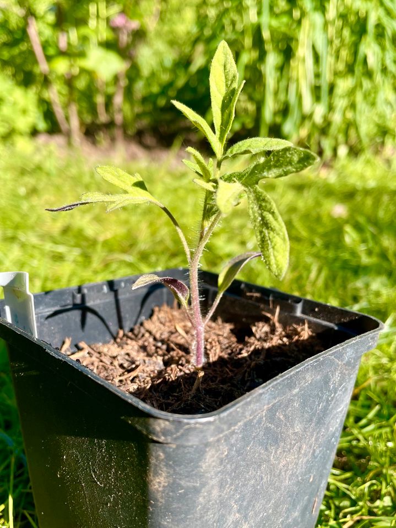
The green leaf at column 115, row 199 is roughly 1.3 cm across.
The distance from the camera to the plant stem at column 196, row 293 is 24.8 cm.
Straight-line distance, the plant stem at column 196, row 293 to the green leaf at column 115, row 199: 4.5 cm.
